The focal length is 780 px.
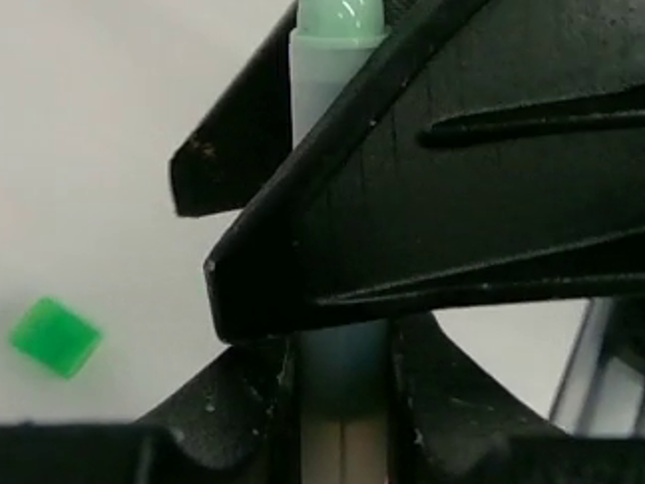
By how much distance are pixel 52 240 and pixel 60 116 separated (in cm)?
7.8

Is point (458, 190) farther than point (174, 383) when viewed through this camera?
No

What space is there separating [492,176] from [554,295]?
0.060ft

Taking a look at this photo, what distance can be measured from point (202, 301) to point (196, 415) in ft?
0.984

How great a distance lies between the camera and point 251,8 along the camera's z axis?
511 millimetres

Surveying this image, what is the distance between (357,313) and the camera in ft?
0.344

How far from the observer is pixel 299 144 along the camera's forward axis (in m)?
0.105

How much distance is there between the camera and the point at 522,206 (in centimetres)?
10.3

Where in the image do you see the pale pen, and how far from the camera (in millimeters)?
[337, 8], 104 millimeters

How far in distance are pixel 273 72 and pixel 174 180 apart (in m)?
0.030

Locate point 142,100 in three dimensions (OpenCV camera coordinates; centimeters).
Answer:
(-10.1, -8.0, 43.9)

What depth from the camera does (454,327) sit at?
16.39 inches

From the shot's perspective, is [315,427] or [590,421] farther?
[590,421]

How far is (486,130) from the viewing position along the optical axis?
0.099 metres

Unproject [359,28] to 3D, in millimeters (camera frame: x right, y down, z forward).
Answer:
(5, -29, 104)

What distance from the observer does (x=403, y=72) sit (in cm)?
9.6

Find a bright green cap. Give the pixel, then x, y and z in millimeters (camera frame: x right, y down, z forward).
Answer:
[58,335], at (-113, 40, 343)

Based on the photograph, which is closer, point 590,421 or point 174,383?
point 174,383

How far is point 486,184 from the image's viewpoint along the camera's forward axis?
10.2 cm
